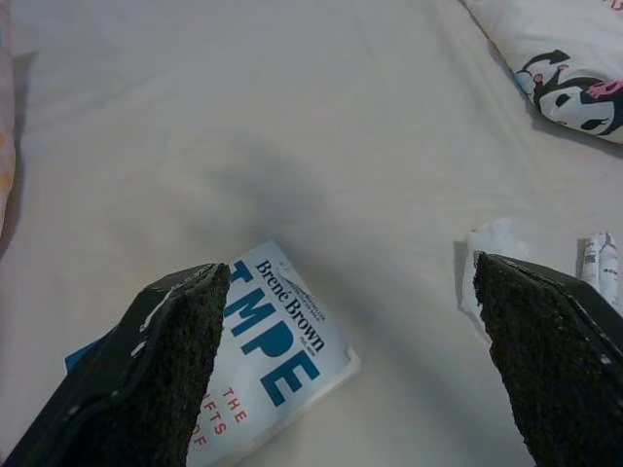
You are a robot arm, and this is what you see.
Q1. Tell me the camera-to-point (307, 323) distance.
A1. 32.1 cm

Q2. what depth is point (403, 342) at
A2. 33.9 cm

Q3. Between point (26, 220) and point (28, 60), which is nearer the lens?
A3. point (26, 220)

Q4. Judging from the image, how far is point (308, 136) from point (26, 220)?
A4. 29.8 cm

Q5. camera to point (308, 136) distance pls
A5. 45.7 cm

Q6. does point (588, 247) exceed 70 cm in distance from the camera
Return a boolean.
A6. false

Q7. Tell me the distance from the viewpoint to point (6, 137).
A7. 37.6 cm

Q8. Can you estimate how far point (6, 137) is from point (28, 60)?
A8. 21.0 cm

